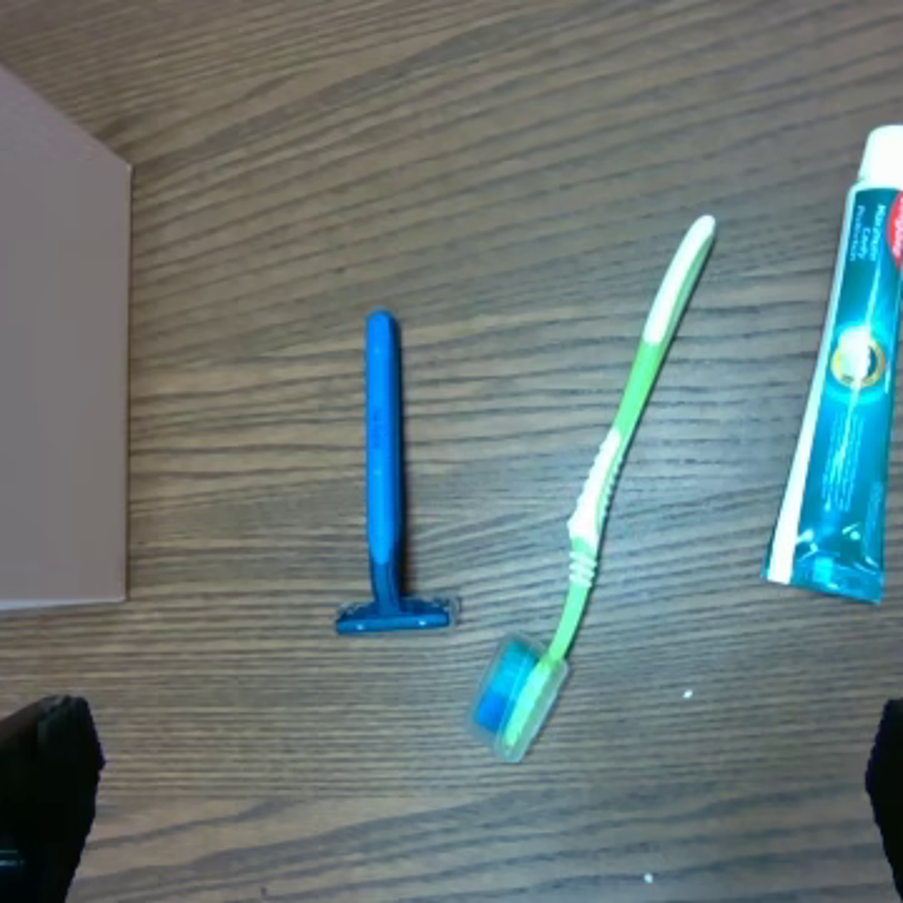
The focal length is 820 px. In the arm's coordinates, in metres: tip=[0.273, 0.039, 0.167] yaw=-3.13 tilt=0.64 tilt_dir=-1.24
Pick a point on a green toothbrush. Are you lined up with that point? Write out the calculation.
Green toothbrush: at (525, 675)
Spot straight below the gripper: (597, 650)
Gap right in the picture ≈ -0.022 m
Gap up in the picture ≈ -0.007 m
Picture right, in the arm's axes = (cos(yaw), sin(yaw)) = (cos(-3.13), sin(-3.13)) = (-1.000, -0.012)
Picture up, in the arm's axes = (-sin(yaw), cos(yaw)) = (0.012, -1.000)
Move = gap right × picture right + gap up × picture up = -0.022 × (-1.000, -0.012) + (-0.007) × (0.012, -1.000) = (0.022, 0.007) m
Goal = tip + move = (0.273, 0.039) + (0.022, 0.007) = (0.295, 0.046) m
Length of the move = √(0.022² + 0.007²) = 0.023 m
Lined up (within 0.02 m)? 0.023 ≥ 0.02, so no
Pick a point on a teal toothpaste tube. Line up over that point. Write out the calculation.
Teal toothpaste tube: at (826, 543)
Spot straight below the gripper: (597, 650)
Gap right in the picture ≈ 0.069 m
Gap up in the picture ≈ 0.034 m
Picture right, in the arm's axes = (cos(yaw), sin(yaw)) = (cos(-3.13), sin(-3.13)) = (-1.000, -0.012)
Picture up, in the arm's axes = (-sin(yaw), cos(yaw)) = (0.012, -1.000)
Move = gap right × picture right + gap up × picture up = 0.069 × (-1.000, -0.012) + 0.034 × (0.012, -1.000) = (-0.069, -0.035) m
Goal = tip + move = (0.273, 0.039) + (-0.069, -0.035) = (0.204, 0.004) m
Length of the move = √((-0.069)² + (-0.035)²) = 0.077 m
Lined up to begin with (within 0.02 m)? 0.077 ≥ 0.02, so no
